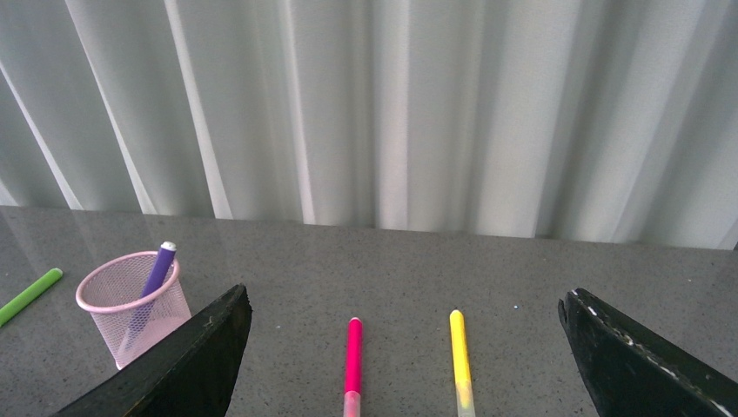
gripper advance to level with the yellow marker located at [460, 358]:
188 mm
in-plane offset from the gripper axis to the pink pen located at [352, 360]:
left by 27 mm, down by 255 mm
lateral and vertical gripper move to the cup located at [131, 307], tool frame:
left by 229 mm, down by 177 mm
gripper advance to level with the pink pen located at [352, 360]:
190 mm
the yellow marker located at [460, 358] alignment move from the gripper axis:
right by 83 mm, down by 249 mm
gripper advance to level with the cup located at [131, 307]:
184 mm
